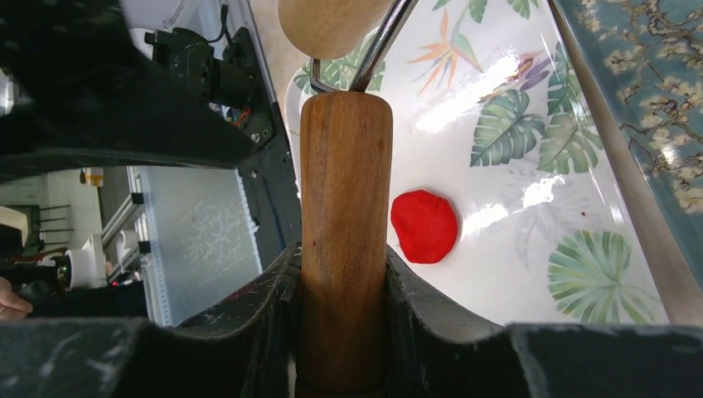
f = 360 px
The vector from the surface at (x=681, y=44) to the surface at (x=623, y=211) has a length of 0.110 metres.
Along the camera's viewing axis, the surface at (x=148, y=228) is 0.806 metres out.
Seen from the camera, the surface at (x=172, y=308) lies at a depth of 0.722 metres.
